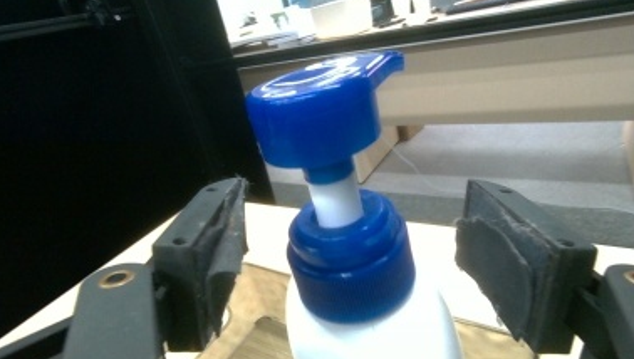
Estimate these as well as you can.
<question>Please determine whether the surface at 497,98 is closer to the camera than the surface at 599,143. Return a boolean.</question>
<answer>True</answer>
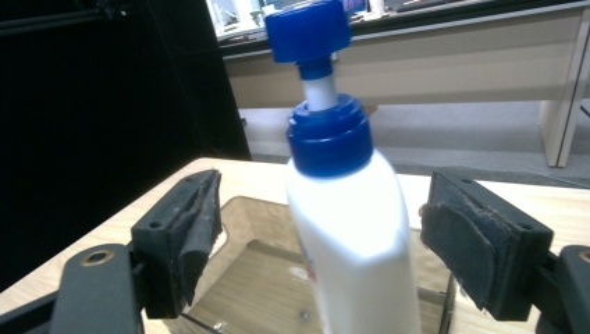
<question>Please determine whether the surface at 482,173 is closer to the camera than the surface at 441,25. Return a boolean.</question>
<answer>False</answer>
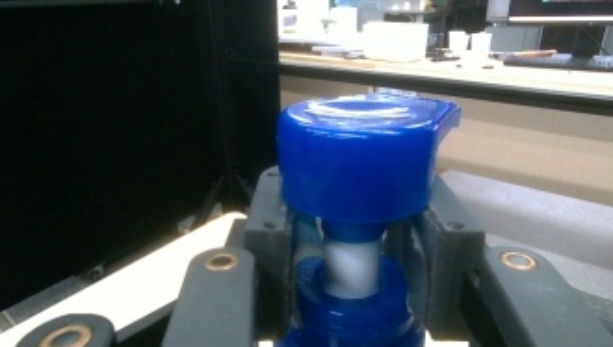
<question>Please determine whether the surface at 547,45 is closer to the camera than the surface at 147,41. Return a boolean.</question>
<answer>False</answer>
